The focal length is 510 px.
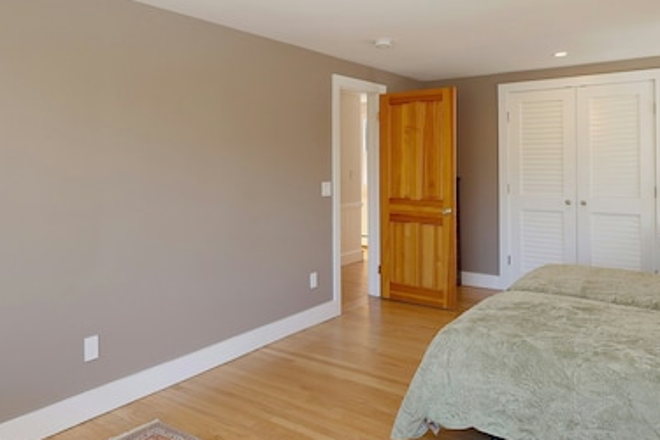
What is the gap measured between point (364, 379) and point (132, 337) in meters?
1.46

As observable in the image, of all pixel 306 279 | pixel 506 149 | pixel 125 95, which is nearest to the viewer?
pixel 125 95

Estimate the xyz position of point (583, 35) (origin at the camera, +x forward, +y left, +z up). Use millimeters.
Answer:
(3929, -1884, 1401)

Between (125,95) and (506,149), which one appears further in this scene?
(506,149)

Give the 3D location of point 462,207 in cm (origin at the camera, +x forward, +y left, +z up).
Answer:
(592, -145, 17)

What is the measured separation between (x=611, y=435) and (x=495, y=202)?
12.3 ft

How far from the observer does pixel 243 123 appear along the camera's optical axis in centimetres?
357

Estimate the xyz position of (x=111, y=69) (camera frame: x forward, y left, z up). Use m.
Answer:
(2.66, 1.22, 0.84)

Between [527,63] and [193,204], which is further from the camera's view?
[527,63]

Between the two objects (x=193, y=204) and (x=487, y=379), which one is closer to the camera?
(x=487, y=379)

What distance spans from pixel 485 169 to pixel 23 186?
4640mm

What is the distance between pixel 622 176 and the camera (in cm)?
504

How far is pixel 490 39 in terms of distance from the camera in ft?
13.0

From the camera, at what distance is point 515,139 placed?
5.51 m

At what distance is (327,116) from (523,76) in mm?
2298

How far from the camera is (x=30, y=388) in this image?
2.47 m

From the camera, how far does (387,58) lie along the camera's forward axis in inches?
182

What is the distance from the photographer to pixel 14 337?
93.9 inches

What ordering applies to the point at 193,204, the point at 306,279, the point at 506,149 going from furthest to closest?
the point at 506,149 > the point at 306,279 > the point at 193,204

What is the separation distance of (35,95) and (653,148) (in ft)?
16.4

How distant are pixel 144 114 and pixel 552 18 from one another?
8.87 feet

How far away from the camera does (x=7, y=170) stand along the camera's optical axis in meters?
2.28

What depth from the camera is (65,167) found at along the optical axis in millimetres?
2506
